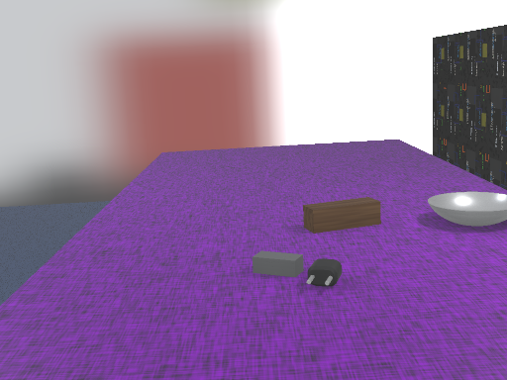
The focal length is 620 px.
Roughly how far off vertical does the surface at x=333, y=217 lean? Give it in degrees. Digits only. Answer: 0
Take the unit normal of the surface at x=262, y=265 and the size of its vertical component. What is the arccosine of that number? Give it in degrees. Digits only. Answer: 90
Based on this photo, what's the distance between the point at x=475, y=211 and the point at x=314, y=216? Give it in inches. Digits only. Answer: 8.3
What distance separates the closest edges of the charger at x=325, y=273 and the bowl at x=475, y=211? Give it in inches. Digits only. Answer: 9.4
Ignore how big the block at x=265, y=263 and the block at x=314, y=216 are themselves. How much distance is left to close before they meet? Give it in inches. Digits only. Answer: 5.9
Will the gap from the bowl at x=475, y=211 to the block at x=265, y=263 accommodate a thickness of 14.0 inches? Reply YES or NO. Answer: NO
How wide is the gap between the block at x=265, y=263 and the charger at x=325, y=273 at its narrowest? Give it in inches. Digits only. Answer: 0.7
